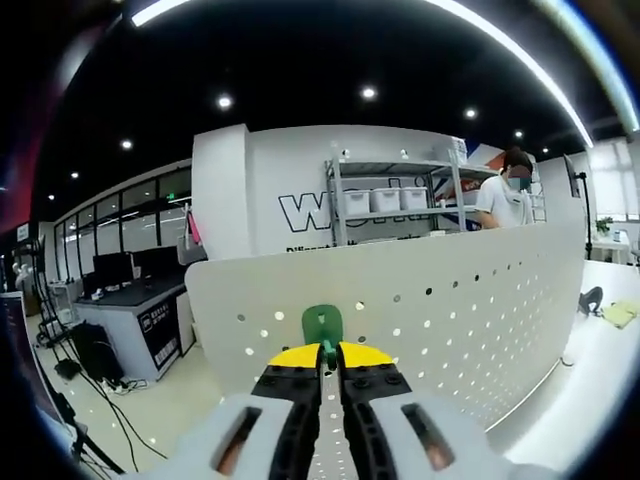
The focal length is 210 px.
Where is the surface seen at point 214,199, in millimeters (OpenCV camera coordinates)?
(-1258, -519, 2123)

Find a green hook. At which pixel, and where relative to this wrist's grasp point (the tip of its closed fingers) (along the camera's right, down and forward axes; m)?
[323, 325], offset (0.001, 0.000, 0.001)

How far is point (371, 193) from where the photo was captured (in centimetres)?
206.5

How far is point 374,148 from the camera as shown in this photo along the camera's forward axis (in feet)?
8.527

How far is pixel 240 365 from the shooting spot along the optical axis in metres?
0.124

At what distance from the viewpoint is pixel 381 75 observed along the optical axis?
5.908 feet

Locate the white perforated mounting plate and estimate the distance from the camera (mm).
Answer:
[450, 320], 139 mm

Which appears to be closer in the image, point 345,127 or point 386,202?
point 386,202

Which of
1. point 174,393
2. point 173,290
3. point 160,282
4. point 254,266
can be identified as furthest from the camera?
point 160,282

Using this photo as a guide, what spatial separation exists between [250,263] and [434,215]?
9.982ft

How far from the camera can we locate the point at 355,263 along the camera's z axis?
127 mm

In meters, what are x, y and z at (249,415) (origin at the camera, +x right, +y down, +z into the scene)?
(-0.025, 0.056, 0.049)

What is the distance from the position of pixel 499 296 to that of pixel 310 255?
0.180m

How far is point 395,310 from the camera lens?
0.435 ft

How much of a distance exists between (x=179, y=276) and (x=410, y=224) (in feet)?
10.033

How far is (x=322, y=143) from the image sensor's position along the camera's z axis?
2.518 m

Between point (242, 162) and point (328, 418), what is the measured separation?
248.2 centimetres

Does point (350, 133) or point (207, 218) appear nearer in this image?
point (207, 218)

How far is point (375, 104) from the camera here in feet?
7.697
